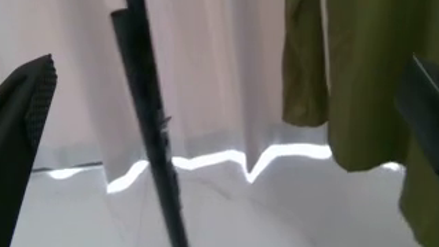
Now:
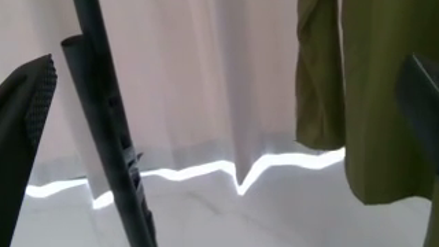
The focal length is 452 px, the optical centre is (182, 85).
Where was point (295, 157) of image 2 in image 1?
[301, 147]
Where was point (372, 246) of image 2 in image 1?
[373, 230]
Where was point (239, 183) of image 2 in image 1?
[248, 171]
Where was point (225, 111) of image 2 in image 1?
[236, 103]
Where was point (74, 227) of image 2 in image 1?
[91, 208]
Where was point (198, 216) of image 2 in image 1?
[208, 200]
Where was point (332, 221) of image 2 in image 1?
[335, 207]
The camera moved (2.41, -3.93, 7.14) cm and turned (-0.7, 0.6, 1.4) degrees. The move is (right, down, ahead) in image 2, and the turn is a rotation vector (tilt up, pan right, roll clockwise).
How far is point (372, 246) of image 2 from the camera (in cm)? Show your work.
Match in image 1: (373, 230)
Lens distortion: small
Corrected for the turn = (373, 230) rotated by (0.7, -0.6, -1.4) degrees = (370, 219)
Disparity in y = 219 − 246 = -27 px
Pixels from centre = 219 − 85 = 134 px
Depth = (focal length × move down − pixels from centre × move ahead) / disparity = (452 × (-3.93) − 134 × 7.14) / (-27) = (-1776.36 − 956.76) / (-27) = -2733.12 / (-27) = 101.2 cm
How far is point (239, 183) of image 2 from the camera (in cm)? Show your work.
Match in image 1: (248, 171)
Lens distortion: small
Corrected for the turn = (248, 171) rotated by (0.7, -0.6, -1.4) degrees = (245, 164)
Disparity in y = 164 − 183 = -19 px
Pixels from centre = 164 − 85 = 79 px
Depth = (focal length × move down − pixels from centre × move ahead) / disparity = (452 × (-3.93) − 79 × 7.14) / (-19) = (-1776.36 − 564.06) / (-19) = -2340.42 / (-19) = 123.2 cm
